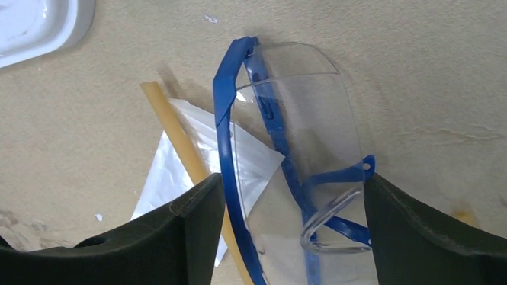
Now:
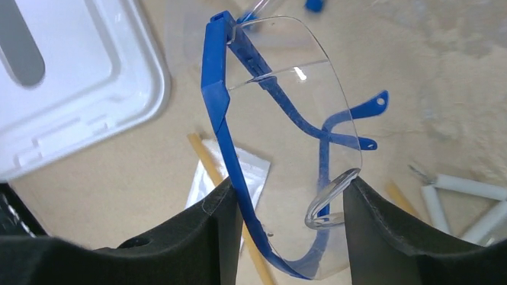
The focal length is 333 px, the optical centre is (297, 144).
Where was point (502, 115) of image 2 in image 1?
out of view
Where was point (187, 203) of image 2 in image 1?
[140, 185]
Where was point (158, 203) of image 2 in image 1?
[96, 176]
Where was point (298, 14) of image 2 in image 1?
out of view
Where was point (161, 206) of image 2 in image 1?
[101, 181]
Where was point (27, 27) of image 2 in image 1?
out of view
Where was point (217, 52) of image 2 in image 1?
moved
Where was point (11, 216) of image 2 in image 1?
out of view
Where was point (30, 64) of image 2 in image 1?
out of view
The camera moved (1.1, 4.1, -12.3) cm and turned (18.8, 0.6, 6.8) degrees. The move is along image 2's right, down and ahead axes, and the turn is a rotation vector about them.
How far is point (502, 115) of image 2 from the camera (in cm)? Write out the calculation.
Match in image 1: out of view, so can't triangulate
Depth by eye ≈ 24.6 cm
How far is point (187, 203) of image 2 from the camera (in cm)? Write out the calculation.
Match in image 1: (140, 185)
Lens distortion: small
Without the rotation = (140, 185) rotated by (-18.8, -0.6, -6.8) degrees = (131, 327)
Parallax in y = 327 − 203 = 124 px
Pixels from centre = 327 − 144 = 183 px
Depth = (focal length × move down − pixels from centre × move ahead) / parallax = (333 × 4.1 − 183 × (-12.3)) / 124 = (1365.3 − (-2250.9)) / 124 = 3616.2 / 124 = 29.2 cm
